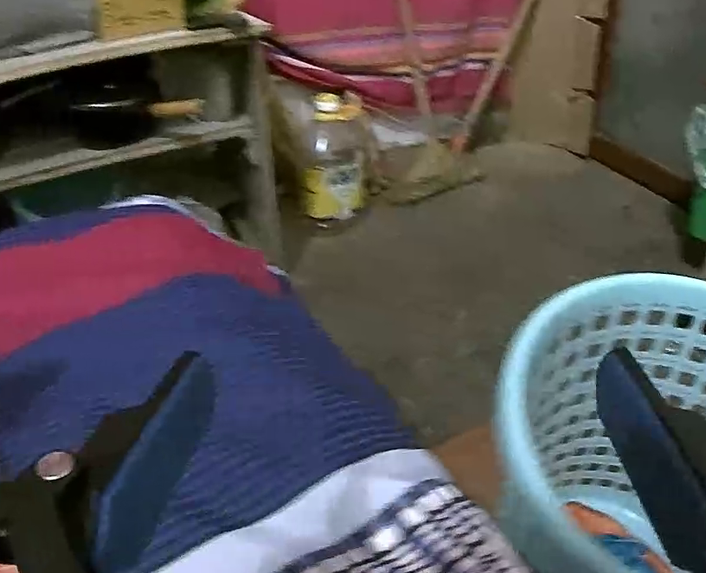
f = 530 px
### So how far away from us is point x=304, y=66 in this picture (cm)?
130.8cm

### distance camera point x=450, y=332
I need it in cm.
106.1cm

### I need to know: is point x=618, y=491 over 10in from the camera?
Yes

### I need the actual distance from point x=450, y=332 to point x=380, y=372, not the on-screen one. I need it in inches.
6.9in

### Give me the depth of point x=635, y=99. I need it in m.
1.441m

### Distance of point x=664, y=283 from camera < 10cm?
No

